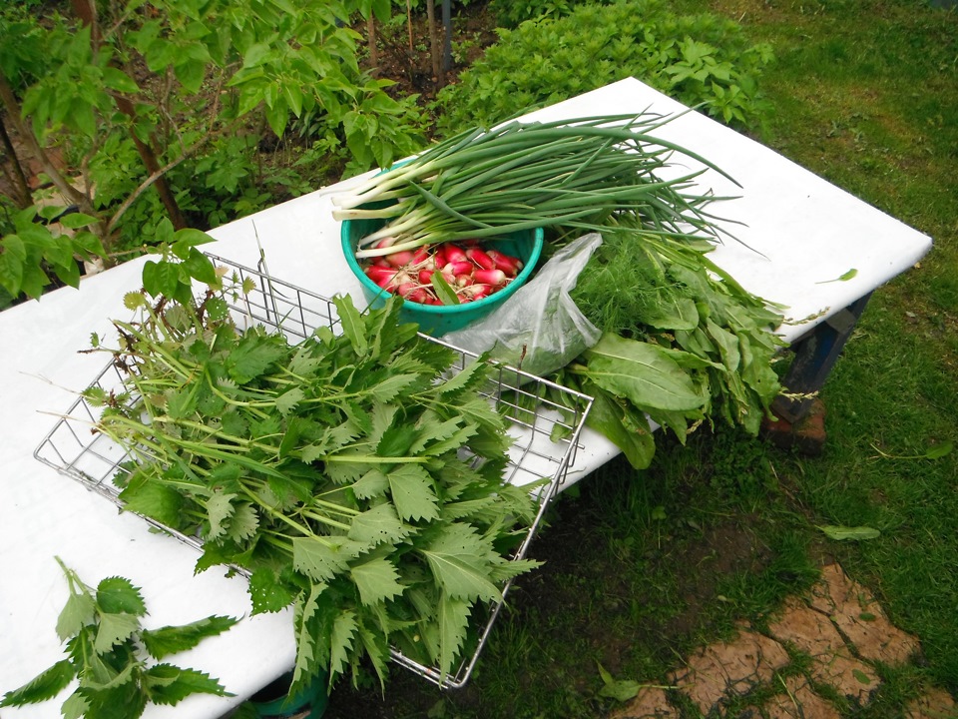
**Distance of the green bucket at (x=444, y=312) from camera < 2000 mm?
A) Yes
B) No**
A) Yes

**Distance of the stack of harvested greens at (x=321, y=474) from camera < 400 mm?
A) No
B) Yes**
A) No

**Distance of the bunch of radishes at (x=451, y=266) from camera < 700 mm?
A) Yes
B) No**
B) No

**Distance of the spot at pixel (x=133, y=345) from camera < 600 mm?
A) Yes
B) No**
B) No

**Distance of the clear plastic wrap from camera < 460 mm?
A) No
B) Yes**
A) No

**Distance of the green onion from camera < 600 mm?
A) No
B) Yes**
A) No

